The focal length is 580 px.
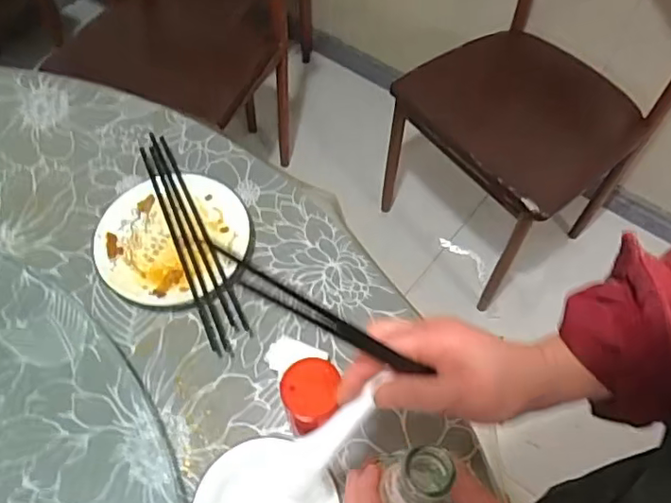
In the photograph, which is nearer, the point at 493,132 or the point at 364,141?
the point at 493,132

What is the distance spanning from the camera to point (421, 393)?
13.34 inches

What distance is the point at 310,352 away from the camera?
54.3 cm

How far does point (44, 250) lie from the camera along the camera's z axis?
620mm

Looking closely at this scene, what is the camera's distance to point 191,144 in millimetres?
694

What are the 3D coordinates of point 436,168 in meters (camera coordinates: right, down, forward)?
(0.275, -0.226, 1.585)

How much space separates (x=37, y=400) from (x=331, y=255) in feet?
1.022

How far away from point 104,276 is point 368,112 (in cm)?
139.3

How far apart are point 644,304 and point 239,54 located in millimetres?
1186

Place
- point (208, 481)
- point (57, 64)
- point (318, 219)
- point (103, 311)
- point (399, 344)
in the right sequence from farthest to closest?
point (57, 64)
point (318, 219)
point (103, 311)
point (208, 481)
point (399, 344)

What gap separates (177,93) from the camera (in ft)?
4.400

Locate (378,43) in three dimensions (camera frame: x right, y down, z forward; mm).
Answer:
(130, -627, 1753)

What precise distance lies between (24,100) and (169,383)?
438 mm

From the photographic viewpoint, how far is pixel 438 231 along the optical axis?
157.0 cm

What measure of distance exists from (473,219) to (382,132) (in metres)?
0.462

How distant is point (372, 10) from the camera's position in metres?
1.631

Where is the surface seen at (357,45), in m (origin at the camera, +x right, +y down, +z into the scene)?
(0.068, -0.631, 1.780)

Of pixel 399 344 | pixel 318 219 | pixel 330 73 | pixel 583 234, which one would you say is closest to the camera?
pixel 399 344

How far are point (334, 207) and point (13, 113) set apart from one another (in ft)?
1.389

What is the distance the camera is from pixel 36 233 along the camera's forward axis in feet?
2.074

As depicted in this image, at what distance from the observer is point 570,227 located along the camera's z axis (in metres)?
1.516

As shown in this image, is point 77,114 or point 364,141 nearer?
point 77,114

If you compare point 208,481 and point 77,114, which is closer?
point 208,481
